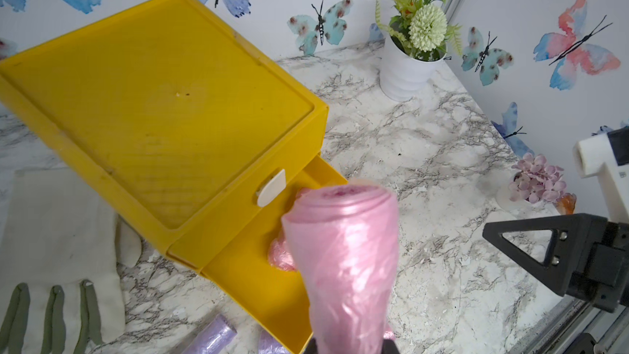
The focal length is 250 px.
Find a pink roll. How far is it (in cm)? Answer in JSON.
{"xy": [341, 223], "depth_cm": 6.5}
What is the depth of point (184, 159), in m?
0.195
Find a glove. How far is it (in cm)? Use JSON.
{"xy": [57, 295], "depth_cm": 31.6}
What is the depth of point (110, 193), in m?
0.173
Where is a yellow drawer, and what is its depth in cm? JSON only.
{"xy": [160, 104], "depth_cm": 20.8}
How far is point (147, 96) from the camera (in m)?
0.208
